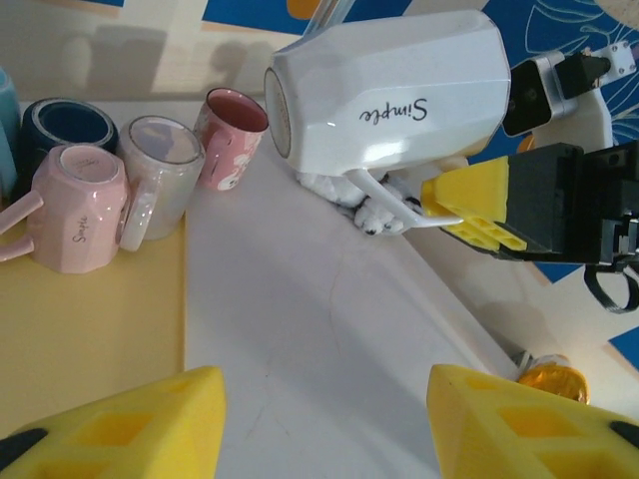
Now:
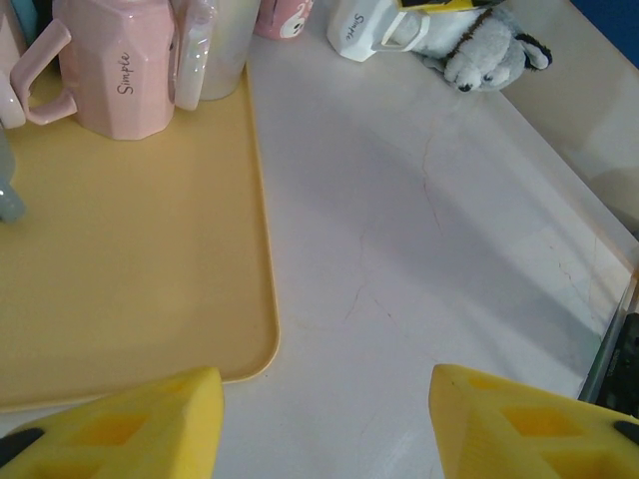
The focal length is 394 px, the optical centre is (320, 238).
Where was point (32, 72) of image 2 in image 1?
[6, 225]
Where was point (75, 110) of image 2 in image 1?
[32, 249]
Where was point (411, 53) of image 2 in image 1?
[328, 202]
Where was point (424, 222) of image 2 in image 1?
[327, 347]
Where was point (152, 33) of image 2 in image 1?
[108, 202]
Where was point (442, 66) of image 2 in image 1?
[353, 214]
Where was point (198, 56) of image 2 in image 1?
[143, 215]
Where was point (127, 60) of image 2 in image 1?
[85, 220]
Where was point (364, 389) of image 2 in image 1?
out of view
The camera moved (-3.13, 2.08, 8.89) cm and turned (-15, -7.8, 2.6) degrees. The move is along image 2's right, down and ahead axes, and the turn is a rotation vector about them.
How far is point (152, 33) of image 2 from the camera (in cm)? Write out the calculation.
Match in image 1: (108, 202)
Lens distortion: small
Corrected for the turn = (108, 202) rotated by (15, 7.8, -2.6) degrees = (160, 107)
Shift in y = 107 − 33 = 74 px
Pixels from centre = 107 − 238 = -131 px
Depth = (focal length × move down − pixels from centre × move ahead) ÷ shift = (394 × 2.08 − (-131) × 8.89) ÷ 74 = (819.52 − (-1164.59)) ÷ 74 = 1984.11 ÷ 74 = 26.8 cm
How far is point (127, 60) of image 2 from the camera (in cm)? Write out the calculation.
Match in image 1: (85, 220)
Lens distortion: small
Corrected for the turn = (85, 220) rotated by (15, 7.8, -2.6) degrees = (142, 127)
Shift in y = 127 − 60 = 67 px
Pixels from centre = 127 − 238 = -111 px
Depth = (focal length × move down − pixels from centre × move ahead) ÷ shift = (394 × 2.08 − (-111) × 8.89) ÷ 67 = (819.52 − (-986.79)) ÷ 67 = 1806.31 ÷ 67 = 27.0 cm
